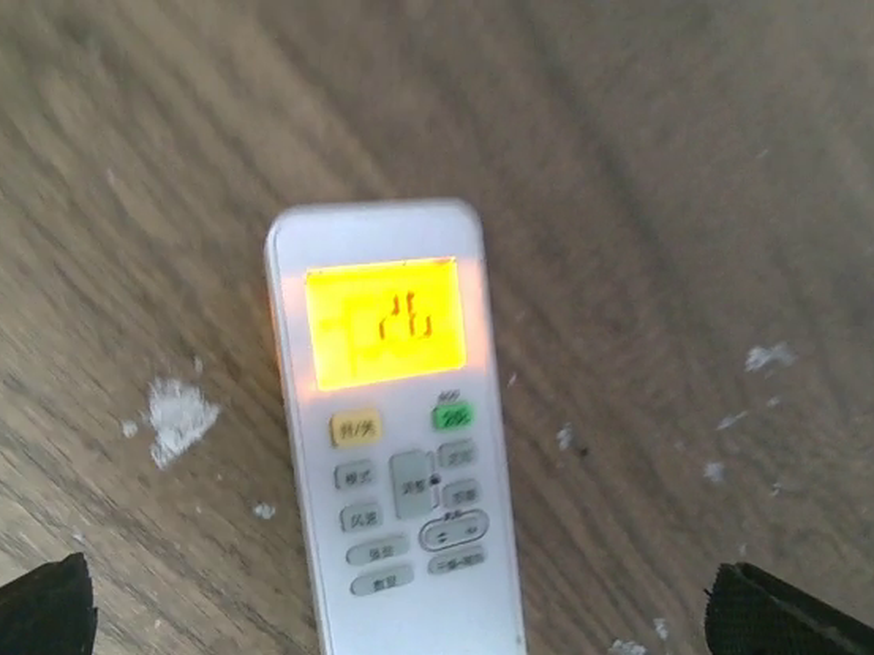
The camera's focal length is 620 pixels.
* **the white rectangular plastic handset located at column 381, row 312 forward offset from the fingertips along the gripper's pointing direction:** 0.07m.
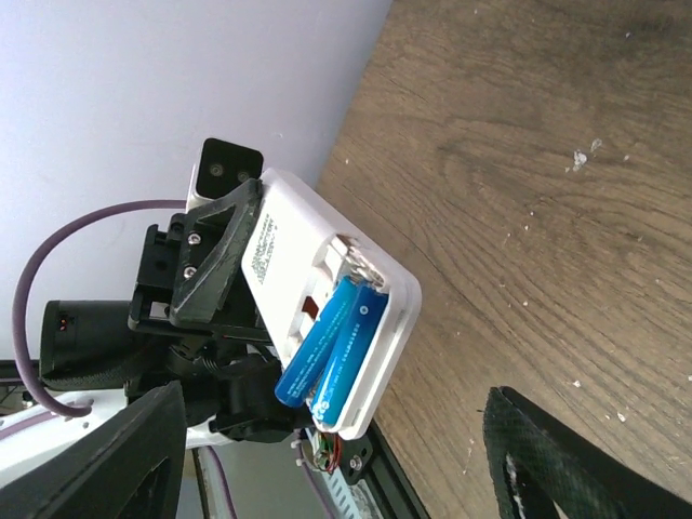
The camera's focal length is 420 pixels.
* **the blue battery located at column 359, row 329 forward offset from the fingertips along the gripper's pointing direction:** 0.02m.
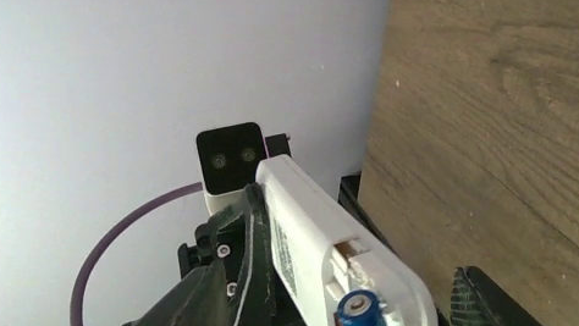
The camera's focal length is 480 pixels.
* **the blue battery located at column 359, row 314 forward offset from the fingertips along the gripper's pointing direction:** 0.01m.
